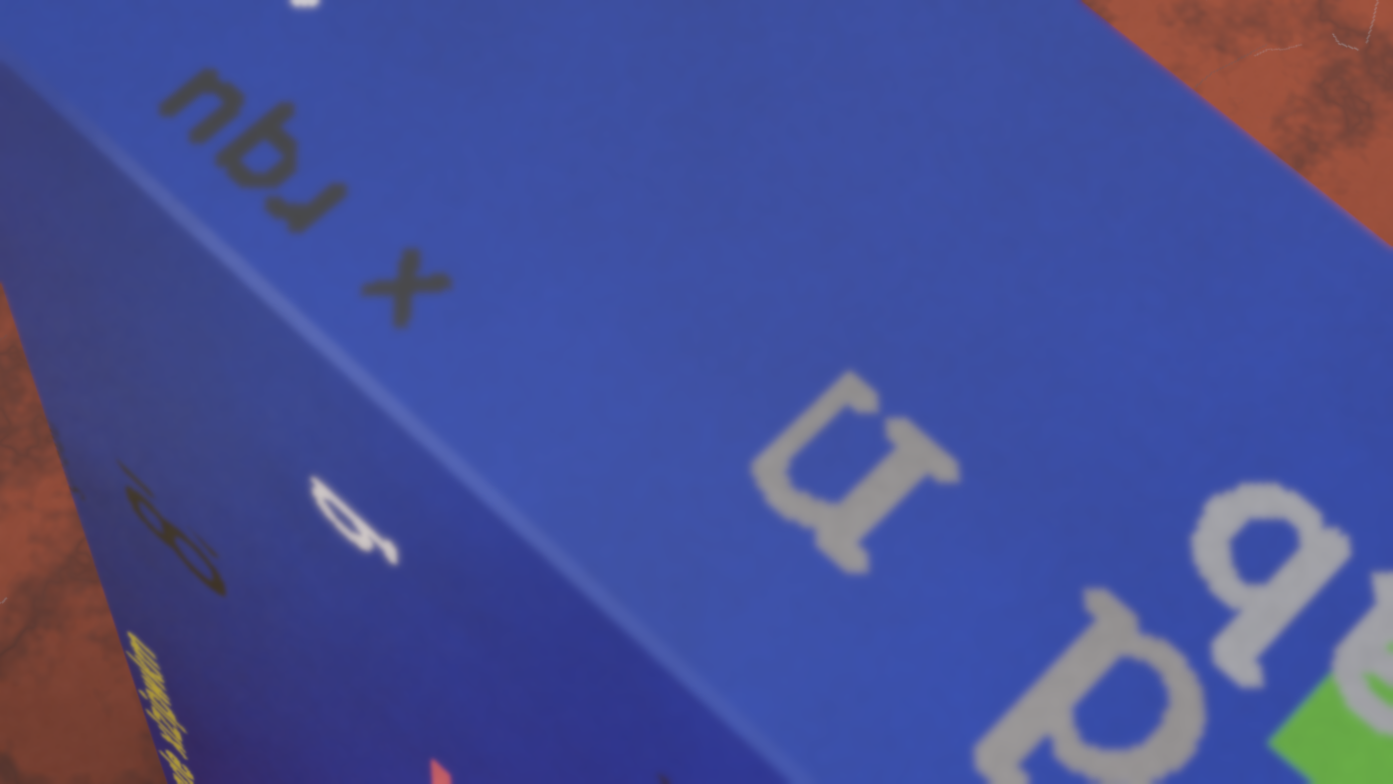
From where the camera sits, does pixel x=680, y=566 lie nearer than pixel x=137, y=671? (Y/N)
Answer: Y
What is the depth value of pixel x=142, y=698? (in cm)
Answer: 32.1 centimetres
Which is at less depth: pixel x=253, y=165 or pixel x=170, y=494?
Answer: pixel x=253, y=165
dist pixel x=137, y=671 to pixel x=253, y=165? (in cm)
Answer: 13.8 centimetres
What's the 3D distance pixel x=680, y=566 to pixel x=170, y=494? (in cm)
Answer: 7.8 centimetres
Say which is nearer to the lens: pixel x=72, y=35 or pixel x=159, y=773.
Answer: pixel x=72, y=35
